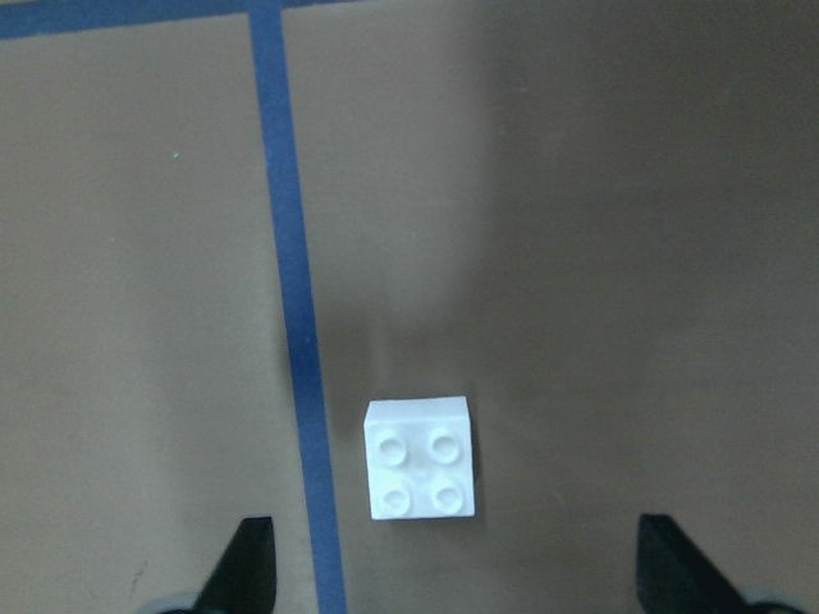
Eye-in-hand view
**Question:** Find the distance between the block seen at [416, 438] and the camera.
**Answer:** Around 18.1 cm.

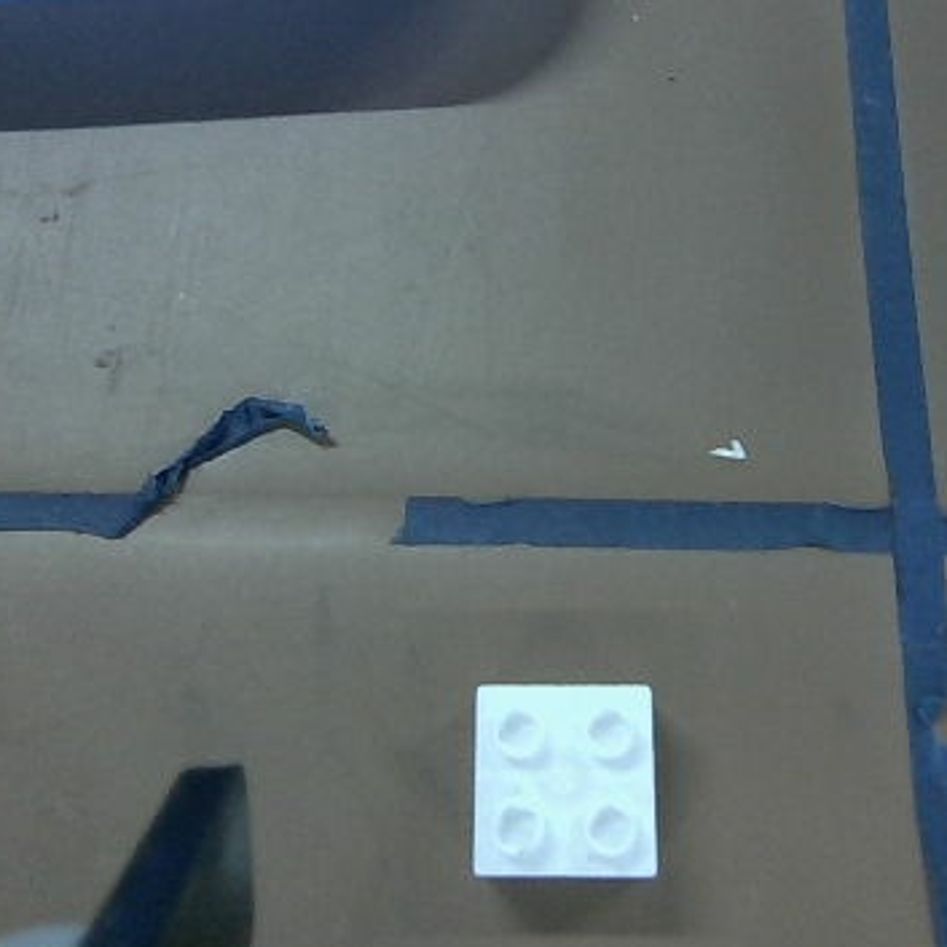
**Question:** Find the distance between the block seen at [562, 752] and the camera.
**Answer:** Around 21.9 cm.

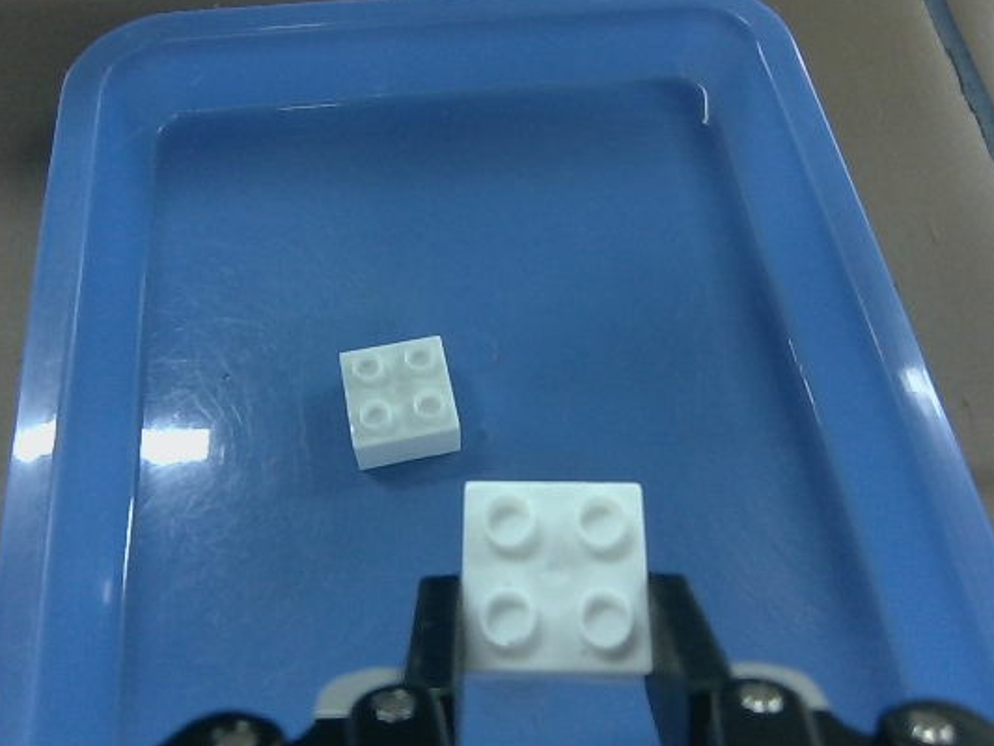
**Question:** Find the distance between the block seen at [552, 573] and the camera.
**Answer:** Around 14.7 cm.

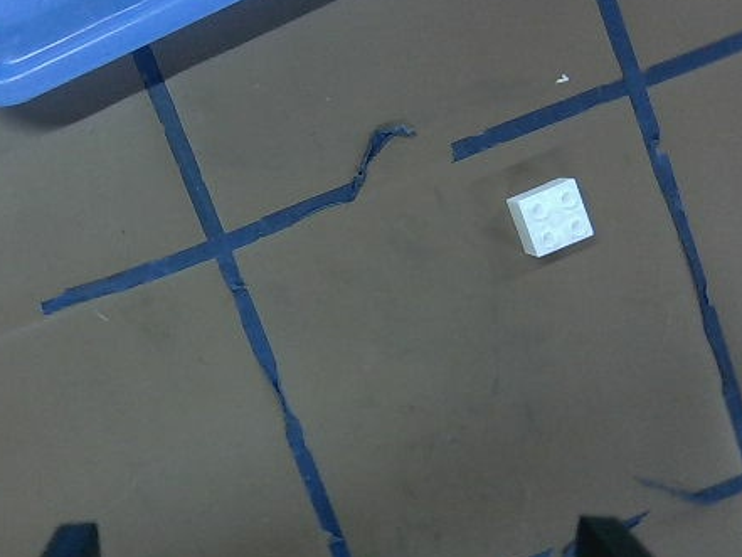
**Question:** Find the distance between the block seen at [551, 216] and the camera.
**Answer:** Around 40.3 cm.

